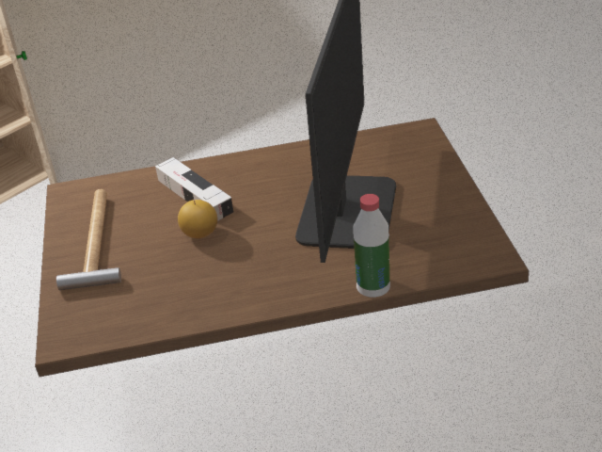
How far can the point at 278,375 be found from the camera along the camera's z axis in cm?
225.1

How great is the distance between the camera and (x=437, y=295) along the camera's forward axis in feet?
5.023

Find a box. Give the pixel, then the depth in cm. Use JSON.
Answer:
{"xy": [193, 186], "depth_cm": 175.5}

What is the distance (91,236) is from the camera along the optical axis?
1674mm

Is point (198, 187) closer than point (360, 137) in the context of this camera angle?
Yes

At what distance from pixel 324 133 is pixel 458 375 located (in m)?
1.017

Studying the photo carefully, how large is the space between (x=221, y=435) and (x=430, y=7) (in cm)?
240.2

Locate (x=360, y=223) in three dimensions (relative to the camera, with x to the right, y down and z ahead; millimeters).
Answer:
(96, -4, 1439)

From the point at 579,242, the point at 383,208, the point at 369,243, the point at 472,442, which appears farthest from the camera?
the point at 579,242

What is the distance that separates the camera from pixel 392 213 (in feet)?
5.563

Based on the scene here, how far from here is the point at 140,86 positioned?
11.572 ft

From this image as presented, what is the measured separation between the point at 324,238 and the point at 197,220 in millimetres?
306

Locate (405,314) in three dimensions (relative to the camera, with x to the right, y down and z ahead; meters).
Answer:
(0.281, 0.235, 2.387)

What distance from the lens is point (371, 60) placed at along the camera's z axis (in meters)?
3.535

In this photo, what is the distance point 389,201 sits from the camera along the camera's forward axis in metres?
1.710

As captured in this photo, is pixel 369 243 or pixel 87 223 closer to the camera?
pixel 369 243

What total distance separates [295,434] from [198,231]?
2.244ft

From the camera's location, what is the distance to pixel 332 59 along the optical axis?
1433mm

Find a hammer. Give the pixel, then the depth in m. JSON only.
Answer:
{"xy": [92, 253], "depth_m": 1.634}
